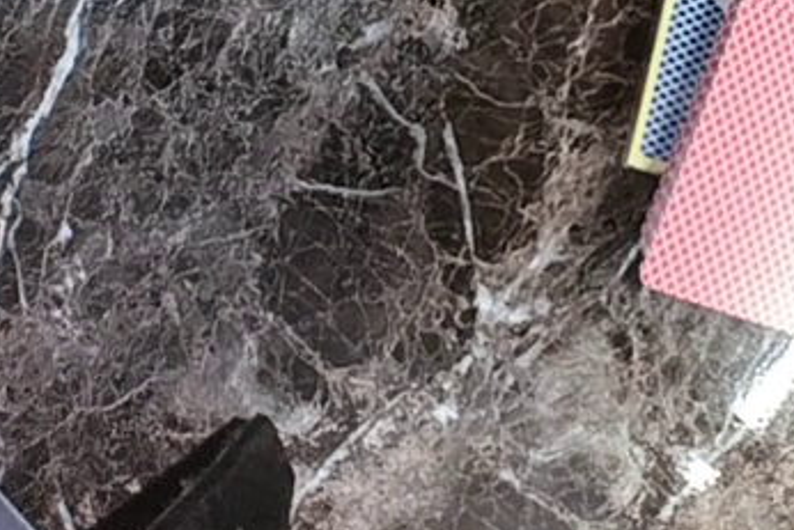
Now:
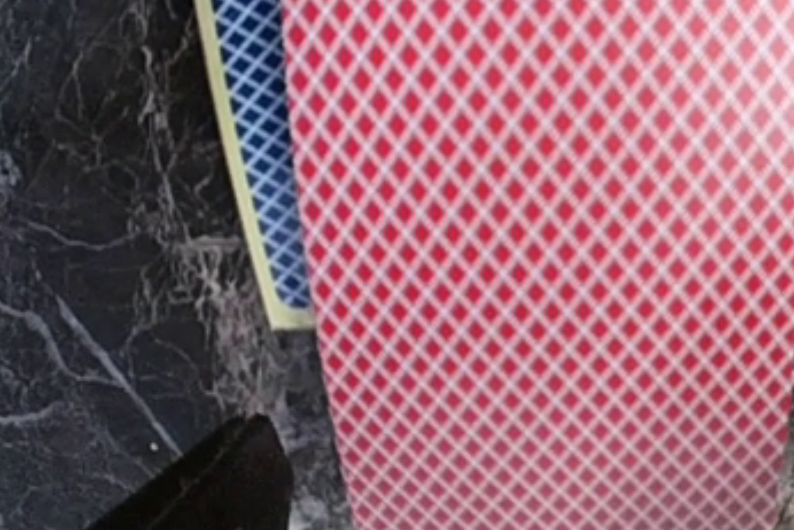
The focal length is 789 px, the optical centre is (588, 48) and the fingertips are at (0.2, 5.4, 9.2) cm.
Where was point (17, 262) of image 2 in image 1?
[428, 92]
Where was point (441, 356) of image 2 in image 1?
[722, 206]
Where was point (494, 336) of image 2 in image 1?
[745, 206]
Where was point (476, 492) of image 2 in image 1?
[711, 276]
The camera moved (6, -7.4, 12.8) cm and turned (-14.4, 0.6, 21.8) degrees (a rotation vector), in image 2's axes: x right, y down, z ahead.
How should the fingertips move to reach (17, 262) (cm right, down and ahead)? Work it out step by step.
Same point in image 1: (428, 92)
Lens distortion: too large to triangulate
Depth ≈ 13.0 cm
Right of the camera ≈ -11.9 cm
Down from the camera ≈ 4.4 cm
Offset = (right, down, depth) - fingertips = (-11.9, 4.4, 13.0) - (0.2, 5.4, 9.2) = (-12.1, -1.0, 3.8) cm
Between the fingers? no
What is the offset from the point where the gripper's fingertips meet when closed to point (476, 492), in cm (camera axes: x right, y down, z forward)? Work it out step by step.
Same point in image 1: (711, 276)
Lens distortion: too large to triangulate
Depth ≈ 9.9 cm
Right of the camera ≈ -1.6 cm
Down from the camera ≈ 6.3 cm
Offset = (right, down, depth) - fingertips = (-1.6, 6.3, 9.9) - (0.2, 5.4, 9.2) = (-1.8, 0.9, 0.7) cm
Between the fingers? maybe
